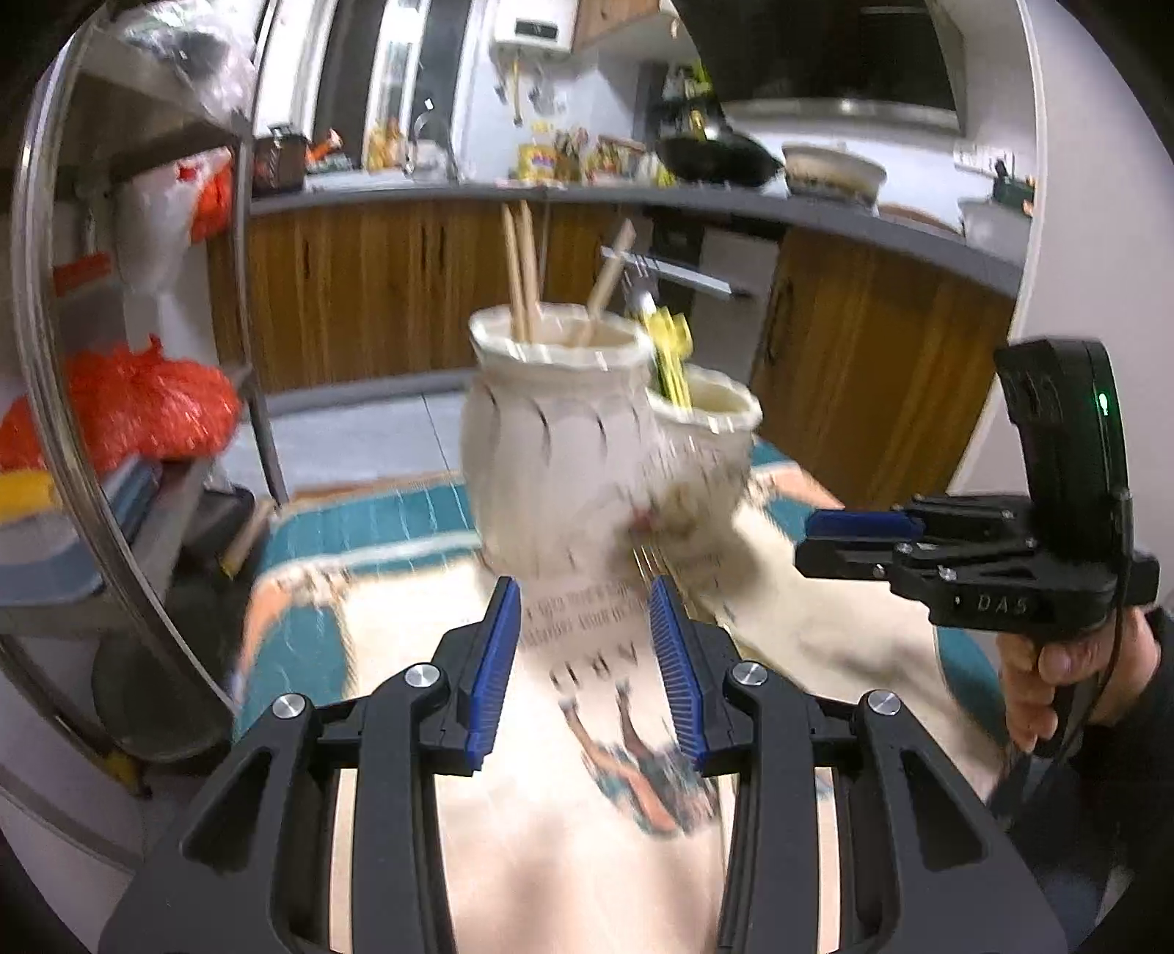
Query: Give me a length estimate for the taller jar at pixel (556, 425). (Unit: centimeters) Digits only.
Result: 14.0
Query: Set the gripper width for the taller jar at pixel (556, 425): how wide is it, in centimeters? Digits only.
Result: 9.1
